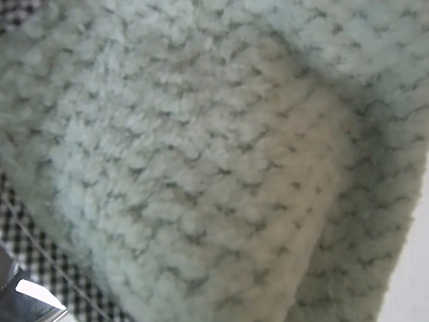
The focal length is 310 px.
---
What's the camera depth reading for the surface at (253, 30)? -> ~7.5cm
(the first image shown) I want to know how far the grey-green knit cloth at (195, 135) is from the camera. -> ~7.2cm
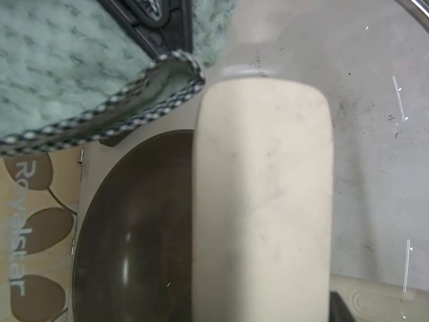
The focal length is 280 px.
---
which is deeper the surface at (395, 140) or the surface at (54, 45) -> the surface at (395, 140)
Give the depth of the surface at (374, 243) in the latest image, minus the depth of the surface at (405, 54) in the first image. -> 22.2cm
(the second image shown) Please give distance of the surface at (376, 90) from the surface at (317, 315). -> ~33.2cm
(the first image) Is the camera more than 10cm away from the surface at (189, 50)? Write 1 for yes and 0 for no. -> 0
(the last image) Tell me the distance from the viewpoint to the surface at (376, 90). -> ~32.3cm
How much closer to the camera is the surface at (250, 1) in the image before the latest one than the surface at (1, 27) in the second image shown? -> 3.3cm
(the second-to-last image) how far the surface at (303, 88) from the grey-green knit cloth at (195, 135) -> ~3.1cm
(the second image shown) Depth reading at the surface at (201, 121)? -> ~7.8cm
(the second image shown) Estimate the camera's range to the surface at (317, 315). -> ~7.5cm
